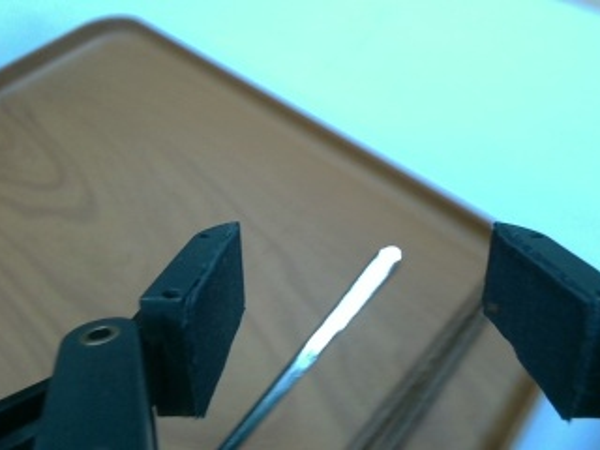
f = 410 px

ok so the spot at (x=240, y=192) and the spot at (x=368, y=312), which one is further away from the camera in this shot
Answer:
the spot at (x=240, y=192)
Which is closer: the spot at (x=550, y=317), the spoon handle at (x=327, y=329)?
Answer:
the spot at (x=550, y=317)
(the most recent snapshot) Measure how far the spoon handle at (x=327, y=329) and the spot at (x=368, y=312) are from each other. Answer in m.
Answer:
0.020 m
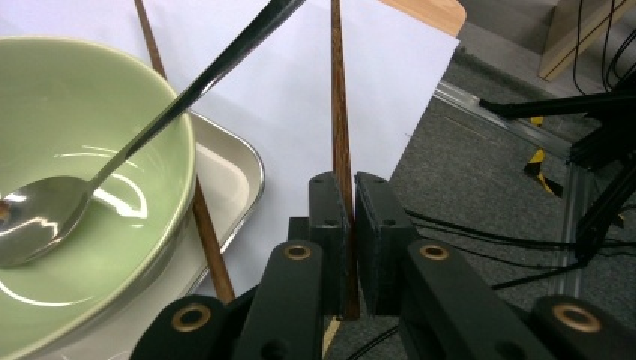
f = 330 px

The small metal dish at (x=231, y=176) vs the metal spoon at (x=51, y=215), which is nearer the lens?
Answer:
the metal spoon
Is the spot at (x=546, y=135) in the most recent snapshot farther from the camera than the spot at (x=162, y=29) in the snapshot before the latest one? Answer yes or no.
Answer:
yes
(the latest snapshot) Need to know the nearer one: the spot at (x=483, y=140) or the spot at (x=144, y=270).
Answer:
the spot at (x=144, y=270)
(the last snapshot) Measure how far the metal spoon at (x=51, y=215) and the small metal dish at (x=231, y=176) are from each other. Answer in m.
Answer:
0.082 m
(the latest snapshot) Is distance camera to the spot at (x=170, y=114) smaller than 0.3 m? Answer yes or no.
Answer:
yes
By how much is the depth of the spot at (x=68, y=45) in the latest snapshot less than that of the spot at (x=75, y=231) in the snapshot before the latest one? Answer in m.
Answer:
0.101 m
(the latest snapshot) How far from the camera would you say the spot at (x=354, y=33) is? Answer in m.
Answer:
0.261 m
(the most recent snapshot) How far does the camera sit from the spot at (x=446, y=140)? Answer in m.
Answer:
1.045 m
